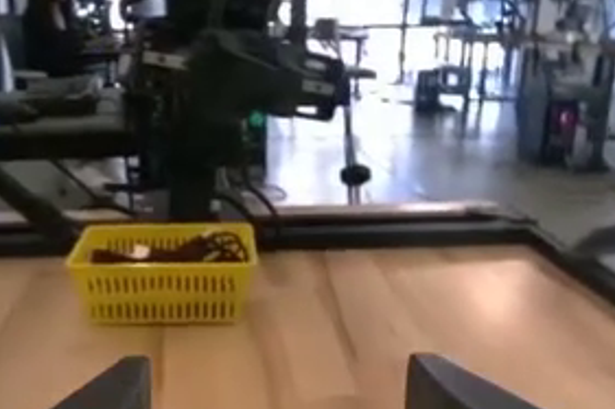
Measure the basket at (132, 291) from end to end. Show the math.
Actual size ≈ 14.4 cm
Opposite edges: (71, 273), (252, 273)
Size in pixels = 252 − 71 = 181 px
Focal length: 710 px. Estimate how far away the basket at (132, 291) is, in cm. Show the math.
Depth = focal length × actual size / size in pixels = 710 × 14.4 / 181 = 56.5 cm
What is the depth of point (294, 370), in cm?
51.2
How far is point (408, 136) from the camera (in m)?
5.141
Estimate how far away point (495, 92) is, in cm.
527.3
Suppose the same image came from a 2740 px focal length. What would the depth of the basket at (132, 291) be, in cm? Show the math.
Depth = focal length × actual size / size in pixels = 2740 × 14.4 / 181 = 218.0 cm
